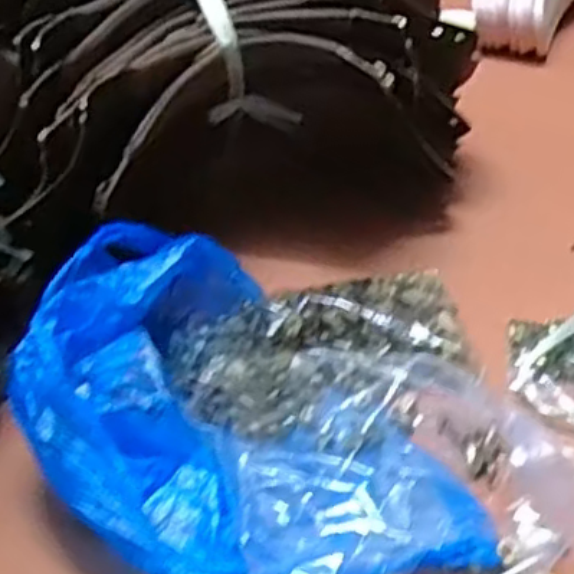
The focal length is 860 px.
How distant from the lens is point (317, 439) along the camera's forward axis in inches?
16.92

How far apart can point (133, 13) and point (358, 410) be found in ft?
0.94

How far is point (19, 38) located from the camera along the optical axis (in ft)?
1.67

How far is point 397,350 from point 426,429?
50 millimetres

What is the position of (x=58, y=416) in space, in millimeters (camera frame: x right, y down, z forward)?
(-104, 59, 396)

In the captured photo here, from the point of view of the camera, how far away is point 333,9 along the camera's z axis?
1.698 feet

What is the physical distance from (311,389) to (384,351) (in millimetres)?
44

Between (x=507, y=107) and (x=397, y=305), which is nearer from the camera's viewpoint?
(x=397, y=305)

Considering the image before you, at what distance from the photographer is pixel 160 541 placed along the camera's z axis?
37.0 cm

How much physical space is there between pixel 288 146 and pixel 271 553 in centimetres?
43.1

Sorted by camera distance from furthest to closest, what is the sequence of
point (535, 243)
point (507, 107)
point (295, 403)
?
point (507, 107) → point (535, 243) → point (295, 403)

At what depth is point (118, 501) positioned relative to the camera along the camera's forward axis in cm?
37.7

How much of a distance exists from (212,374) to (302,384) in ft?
0.16

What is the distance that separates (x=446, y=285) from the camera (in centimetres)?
51.2

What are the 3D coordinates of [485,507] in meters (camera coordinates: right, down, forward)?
(0.090, 0.099, 0.388)

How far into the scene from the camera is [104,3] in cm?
53.3

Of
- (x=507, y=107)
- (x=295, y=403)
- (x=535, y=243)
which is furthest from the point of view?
(x=507, y=107)

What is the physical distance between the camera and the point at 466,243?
0.55m

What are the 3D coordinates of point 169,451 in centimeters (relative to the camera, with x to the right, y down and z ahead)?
(-5.4, 7.6, 39.9)

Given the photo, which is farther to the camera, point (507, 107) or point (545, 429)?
point (507, 107)

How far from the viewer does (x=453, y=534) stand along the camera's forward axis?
1.228 ft

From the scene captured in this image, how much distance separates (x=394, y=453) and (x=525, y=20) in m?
0.44
